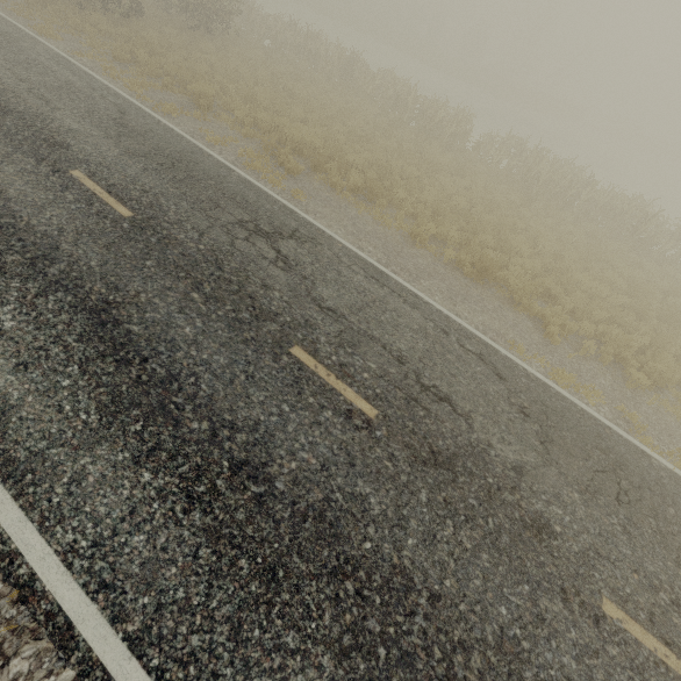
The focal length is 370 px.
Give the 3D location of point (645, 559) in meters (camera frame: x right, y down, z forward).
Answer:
(4.19, 3.00, 5.20)

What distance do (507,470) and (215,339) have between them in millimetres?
4695

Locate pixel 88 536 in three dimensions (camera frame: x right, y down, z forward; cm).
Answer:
(-239, 186, 356)

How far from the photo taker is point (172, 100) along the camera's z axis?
12.0 m

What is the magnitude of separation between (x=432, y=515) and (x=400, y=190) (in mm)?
10102

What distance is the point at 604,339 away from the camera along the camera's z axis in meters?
9.32

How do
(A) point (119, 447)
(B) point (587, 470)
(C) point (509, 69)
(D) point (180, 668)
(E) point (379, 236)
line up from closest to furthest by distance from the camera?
(D) point (180, 668)
(A) point (119, 447)
(B) point (587, 470)
(E) point (379, 236)
(C) point (509, 69)

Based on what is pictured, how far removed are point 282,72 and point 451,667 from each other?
2260 centimetres

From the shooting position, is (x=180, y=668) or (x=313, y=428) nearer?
(x=180, y=668)

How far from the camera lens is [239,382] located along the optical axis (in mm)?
5113

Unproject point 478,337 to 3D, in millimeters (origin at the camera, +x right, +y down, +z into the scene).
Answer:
(2876, -71, 7788)

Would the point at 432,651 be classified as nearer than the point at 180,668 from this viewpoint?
No

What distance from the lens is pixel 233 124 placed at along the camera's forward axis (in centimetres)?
1183

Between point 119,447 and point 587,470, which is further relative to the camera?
point 587,470

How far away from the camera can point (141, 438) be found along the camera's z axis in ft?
14.0

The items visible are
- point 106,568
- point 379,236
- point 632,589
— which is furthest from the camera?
point 379,236

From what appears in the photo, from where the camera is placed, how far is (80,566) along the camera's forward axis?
3.40m

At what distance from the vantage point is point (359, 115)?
53.9 ft

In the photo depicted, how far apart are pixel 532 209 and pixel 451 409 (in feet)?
44.1

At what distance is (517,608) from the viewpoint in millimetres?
4234

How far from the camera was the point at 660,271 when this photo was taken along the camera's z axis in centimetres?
1453

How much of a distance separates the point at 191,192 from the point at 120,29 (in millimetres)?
12262
